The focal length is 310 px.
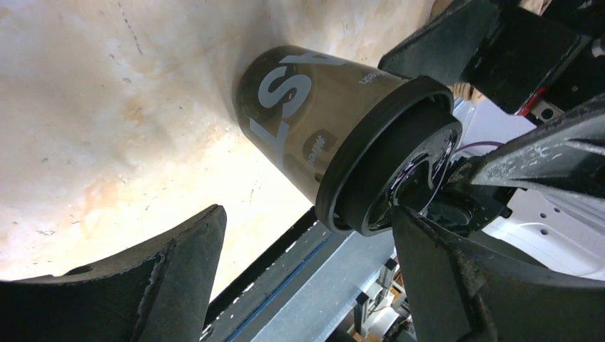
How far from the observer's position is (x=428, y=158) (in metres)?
0.14

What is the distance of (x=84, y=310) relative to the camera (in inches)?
2.22

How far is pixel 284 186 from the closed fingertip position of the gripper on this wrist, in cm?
13.5

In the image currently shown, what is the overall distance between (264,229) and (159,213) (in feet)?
0.39

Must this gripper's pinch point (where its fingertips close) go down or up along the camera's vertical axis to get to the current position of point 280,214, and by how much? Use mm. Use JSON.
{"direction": "down", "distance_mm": 24}

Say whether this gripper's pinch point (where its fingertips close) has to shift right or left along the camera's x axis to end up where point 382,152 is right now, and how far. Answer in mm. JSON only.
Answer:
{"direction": "right", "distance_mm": 31}

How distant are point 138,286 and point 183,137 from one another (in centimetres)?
11.6

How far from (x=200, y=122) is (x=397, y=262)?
790 millimetres

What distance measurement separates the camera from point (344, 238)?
47.1cm

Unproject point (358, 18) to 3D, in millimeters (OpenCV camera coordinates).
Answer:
(39, -116, 234)

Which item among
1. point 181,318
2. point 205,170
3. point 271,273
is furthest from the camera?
point 271,273

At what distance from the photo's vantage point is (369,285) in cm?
84.9

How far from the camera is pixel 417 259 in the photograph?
0.11 meters

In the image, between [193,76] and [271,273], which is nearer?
[193,76]

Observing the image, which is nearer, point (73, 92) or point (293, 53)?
point (73, 92)

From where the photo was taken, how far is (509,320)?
0.06 m

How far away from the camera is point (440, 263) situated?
9.4 centimetres

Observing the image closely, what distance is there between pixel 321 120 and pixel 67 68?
10.4 cm

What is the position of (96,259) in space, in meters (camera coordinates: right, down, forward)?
(-0.121, 0.051, 0.175)

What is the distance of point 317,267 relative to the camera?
45.2 centimetres

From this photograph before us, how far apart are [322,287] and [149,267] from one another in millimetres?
480

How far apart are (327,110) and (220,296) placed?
0.795ft

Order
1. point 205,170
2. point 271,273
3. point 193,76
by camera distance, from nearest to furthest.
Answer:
1. point 193,76
2. point 205,170
3. point 271,273

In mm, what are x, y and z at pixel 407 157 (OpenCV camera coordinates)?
(41, -6, 126)

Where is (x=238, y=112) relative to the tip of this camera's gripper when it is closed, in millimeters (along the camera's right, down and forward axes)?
(-42, -56, 40)

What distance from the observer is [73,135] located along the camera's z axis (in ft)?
0.44

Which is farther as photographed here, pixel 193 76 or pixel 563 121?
pixel 193 76
